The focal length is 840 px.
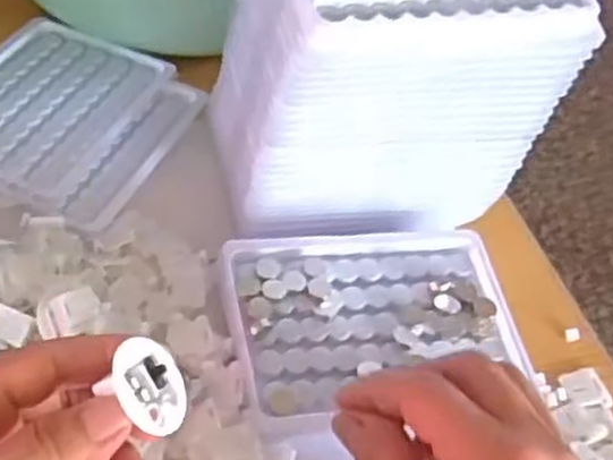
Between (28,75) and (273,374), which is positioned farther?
(28,75)

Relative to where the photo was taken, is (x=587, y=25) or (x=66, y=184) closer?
(x=587, y=25)

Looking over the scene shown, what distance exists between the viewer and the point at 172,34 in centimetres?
47.9

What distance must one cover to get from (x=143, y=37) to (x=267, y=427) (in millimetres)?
243

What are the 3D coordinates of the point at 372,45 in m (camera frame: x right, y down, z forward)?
(0.023, -0.071, 0.342)

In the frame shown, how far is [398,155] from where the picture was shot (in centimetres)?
40.9

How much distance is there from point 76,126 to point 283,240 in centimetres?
12.9

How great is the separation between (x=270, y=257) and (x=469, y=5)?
13.6 cm

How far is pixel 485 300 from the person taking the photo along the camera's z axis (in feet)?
1.344

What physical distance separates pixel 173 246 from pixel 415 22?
15.5 centimetres

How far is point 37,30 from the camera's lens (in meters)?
0.492

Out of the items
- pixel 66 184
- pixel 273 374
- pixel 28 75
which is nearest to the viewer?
pixel 273 374

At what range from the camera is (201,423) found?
1.149 feet

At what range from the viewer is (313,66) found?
0.339 m

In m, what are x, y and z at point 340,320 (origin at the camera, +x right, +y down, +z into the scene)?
(0.013, 0.041, 0.390)

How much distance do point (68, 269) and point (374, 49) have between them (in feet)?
0.546

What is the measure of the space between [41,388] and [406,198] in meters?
0.223

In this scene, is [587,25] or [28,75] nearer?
[587,25]

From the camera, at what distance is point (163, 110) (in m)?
0.469

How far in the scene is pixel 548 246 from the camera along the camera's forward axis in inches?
60.75

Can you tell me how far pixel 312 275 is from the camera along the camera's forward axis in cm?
39.6

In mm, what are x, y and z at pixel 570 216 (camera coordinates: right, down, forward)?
(436, -18, 1567)

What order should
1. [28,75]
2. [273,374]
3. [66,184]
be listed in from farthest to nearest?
[28,75] → [66,184] → [273,374]
